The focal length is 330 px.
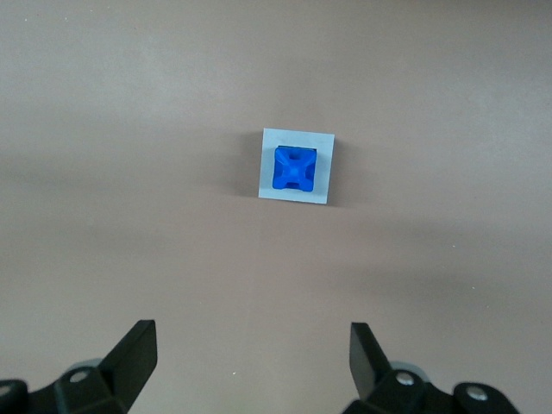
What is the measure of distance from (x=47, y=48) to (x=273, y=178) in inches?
15.86

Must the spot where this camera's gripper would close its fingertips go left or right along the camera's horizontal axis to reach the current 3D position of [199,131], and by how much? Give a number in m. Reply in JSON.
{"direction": "left", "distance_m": 0.113}

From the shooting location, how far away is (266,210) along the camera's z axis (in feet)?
1.727

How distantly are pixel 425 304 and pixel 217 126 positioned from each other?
0.440 m

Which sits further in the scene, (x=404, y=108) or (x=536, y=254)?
(x=536, y=254)

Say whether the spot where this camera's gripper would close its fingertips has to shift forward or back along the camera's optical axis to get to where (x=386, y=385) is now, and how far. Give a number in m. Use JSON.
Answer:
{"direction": "back", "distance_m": 0.061}

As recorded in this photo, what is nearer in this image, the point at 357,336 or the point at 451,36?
the point at 357,336

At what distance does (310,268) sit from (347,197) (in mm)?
129

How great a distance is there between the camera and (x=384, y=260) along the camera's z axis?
532mm

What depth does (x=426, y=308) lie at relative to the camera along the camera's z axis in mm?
544

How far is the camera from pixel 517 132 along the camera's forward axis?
483mm

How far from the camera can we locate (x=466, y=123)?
19.07 inches

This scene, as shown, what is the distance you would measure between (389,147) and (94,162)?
18.12 inches

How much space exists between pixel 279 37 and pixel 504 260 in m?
0.485

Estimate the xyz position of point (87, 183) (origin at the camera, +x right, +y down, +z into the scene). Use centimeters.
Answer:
(-31.0, -3.9, 53.3)

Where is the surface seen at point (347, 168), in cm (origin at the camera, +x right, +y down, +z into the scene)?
(10.2, -5.9, 50.7)

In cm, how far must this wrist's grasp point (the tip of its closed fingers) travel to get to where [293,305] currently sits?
41.8

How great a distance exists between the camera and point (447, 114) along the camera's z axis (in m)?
0.483

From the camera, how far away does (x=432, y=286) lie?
21.13 inches

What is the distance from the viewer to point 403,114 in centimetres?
48.7

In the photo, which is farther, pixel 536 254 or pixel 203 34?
pixel 536 254

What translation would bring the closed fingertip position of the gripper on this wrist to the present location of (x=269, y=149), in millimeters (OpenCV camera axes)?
(-4, -128, 275)

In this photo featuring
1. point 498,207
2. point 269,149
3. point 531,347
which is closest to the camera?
point 269,149

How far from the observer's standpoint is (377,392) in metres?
0.092

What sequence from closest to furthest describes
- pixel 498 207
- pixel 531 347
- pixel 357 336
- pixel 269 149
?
pixel 357 336, pixel 269 149, pixel 498 207, pixel 531 347

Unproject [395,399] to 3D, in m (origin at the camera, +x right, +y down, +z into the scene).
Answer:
(0.030, 0.051, 0.087)

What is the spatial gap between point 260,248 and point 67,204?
325 mm
